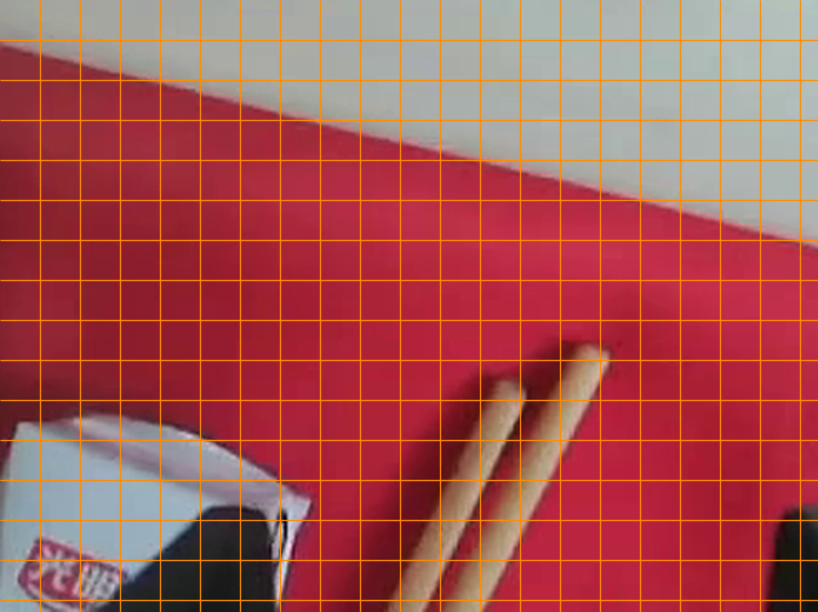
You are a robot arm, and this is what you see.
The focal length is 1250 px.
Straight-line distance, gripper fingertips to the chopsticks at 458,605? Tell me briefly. The distance separating the chopsticks at 458,605 from the fingertips is 122 mm.
